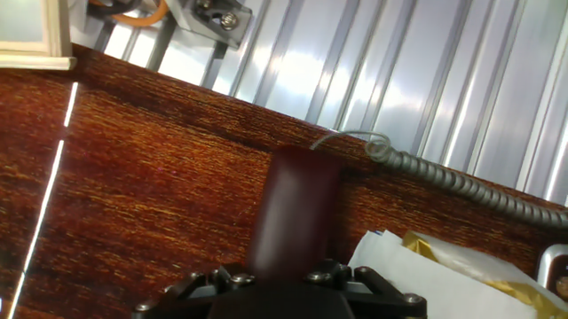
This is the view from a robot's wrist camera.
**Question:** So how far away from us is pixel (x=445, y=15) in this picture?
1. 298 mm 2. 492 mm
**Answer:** 1.

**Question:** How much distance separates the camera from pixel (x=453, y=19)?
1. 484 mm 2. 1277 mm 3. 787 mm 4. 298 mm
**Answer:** 4.

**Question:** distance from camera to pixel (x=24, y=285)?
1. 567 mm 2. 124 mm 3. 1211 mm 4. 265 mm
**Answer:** 4.

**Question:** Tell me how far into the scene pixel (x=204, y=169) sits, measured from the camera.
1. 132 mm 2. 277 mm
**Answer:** 2.

